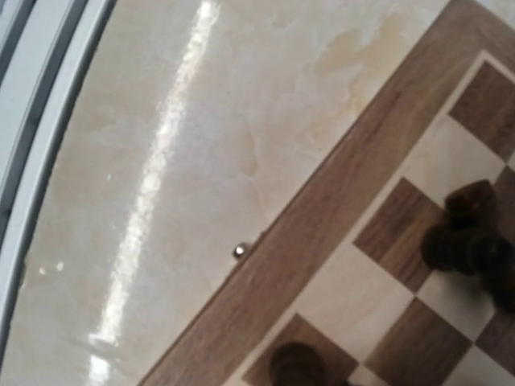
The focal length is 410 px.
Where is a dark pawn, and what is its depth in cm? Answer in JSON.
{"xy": [295, 363], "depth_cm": 12.4}
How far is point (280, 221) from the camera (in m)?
0.144
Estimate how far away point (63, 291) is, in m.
0.168
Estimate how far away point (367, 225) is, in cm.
14.2
